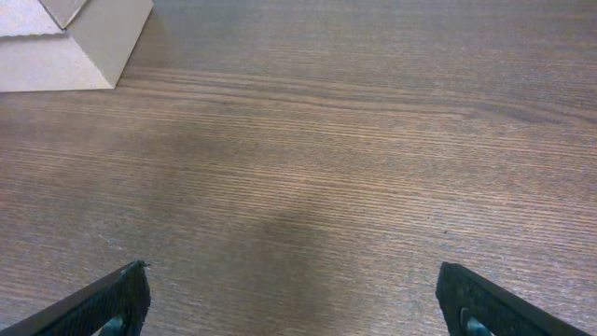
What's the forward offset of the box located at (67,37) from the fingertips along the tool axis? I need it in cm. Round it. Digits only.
18
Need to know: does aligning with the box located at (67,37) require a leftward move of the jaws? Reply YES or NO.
YES
